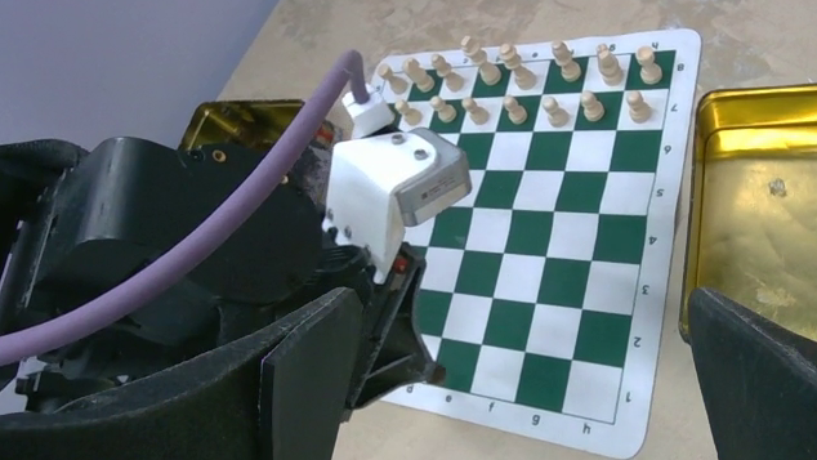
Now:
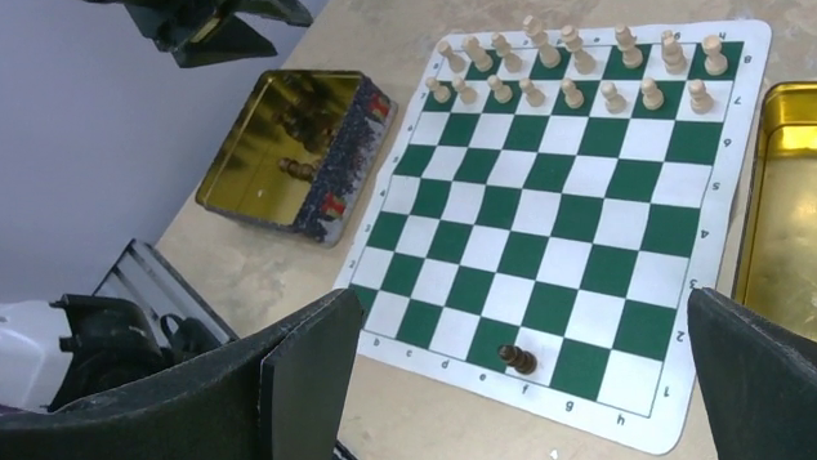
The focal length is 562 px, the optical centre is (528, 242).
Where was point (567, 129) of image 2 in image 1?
[513, 145]
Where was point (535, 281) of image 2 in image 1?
[492, 298]
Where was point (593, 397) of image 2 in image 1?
[558, 409]
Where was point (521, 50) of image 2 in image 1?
[461, 69]
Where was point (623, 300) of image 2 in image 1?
[579, 311]
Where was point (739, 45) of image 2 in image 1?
[671, 54]
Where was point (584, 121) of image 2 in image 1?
[529, 136]
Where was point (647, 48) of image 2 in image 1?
[584, 61]
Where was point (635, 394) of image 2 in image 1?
[599, 402]
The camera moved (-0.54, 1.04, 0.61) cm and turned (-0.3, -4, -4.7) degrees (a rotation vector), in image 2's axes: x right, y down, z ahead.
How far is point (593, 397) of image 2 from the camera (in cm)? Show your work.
Match in image 1: (558, 409)
Lens distortion: small
Without the rotation = (558, 409) rotated by (0.3, 4, 4.7) degrees = (584, 410)
Shift in y = 410 - 397 = 13 px
Pixels from centre = 410 - 242 = 168 px
Depth = (focal length · move down - pixels from centre · move ahead) / shift = (562 · 1.04 - 168 · 0.61) / 13 = (584.48 - 102.48) / 13 = 482 / 13 = 37.1 cm
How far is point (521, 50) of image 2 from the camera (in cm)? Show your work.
Match in image 1: (461, 69)
Lens distortion: small
Without the rotation = (461, 69) rotated by (0.3, 4, 4.7) degrees = (515, 63)
Shift in y = 63 - 50 = 13 px
Pixels from centre = 63 - 242 = -179 px
Depth = (focal length · move down - pixels from centre · move ahead) / shift = (562 · 1.04 - (-179) · 0.61) / 13 = (584.48 - (-109.19)) / 13 = 693.67 / 13 = 53.4 cm
